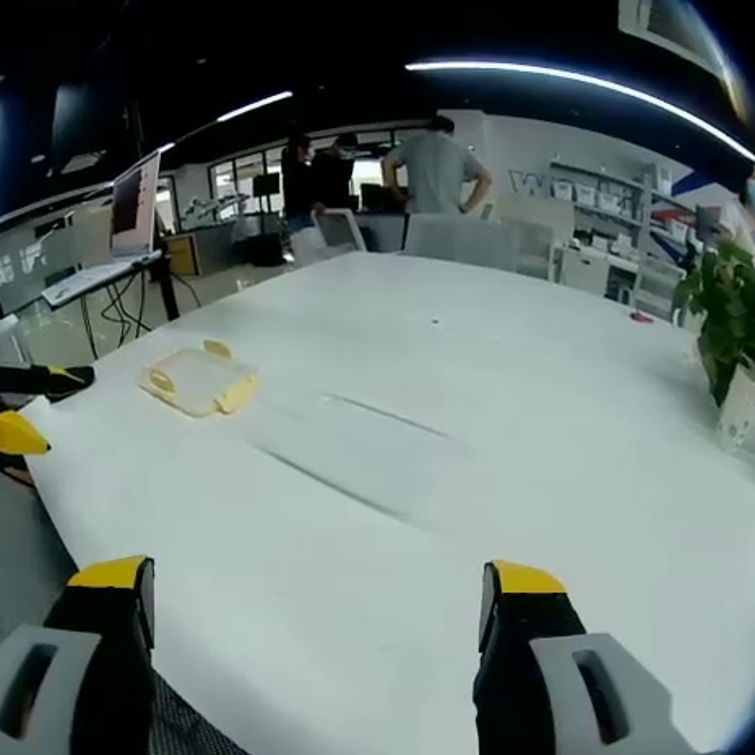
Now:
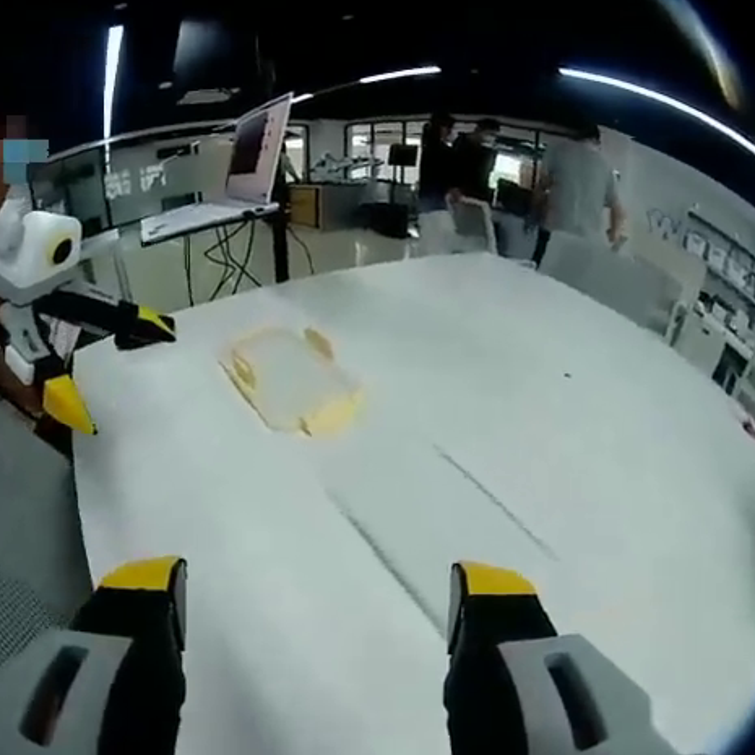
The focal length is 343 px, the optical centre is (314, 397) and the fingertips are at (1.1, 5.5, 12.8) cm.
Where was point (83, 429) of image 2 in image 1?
[37, 450]
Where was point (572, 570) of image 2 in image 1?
[489, 450]
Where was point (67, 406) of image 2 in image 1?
[18, 432]
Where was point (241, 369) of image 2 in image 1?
[160, 381]
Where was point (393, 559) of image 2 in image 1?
[325, 475]
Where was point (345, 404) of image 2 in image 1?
[245, 384]
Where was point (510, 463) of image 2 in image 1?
[404, 392]
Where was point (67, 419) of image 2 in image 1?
[20, 447]
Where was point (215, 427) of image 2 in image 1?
[148, 429]
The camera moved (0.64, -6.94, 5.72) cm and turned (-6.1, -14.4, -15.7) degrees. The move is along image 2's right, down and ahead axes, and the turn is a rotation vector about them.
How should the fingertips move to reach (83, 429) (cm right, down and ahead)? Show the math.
In image 1: (37, 450)
Lens distortion: too large to triangulate
Estimated depth ~ 20.0 cm
Right of the camera ~ -16.2 cm
Down from the camera ~ 2.3 cm
From the fingertips = (right, down, depth) - fingertips = (-16.2, 2.3, 20.0) - (1.1, 5.5, 12.8) = (-17.3, -3.2, 7.2) cm
Between the fingers? no
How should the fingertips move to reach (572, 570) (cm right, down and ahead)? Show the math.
In image 1: (489, 450)
Lens distortion: too large to triangulate
Estimated depth ~ 18.4 cm
Right of the camera ~ 20.0 cm
Down from the camera ~ 13.5 cm
From the fingertips = (right, down, depth) - fingertips = (20.0, 13.5, 18.4) - (1.1, 5.5, 12.8) = (18.9, 8.0, 5.6) cm
Between the fingers? no
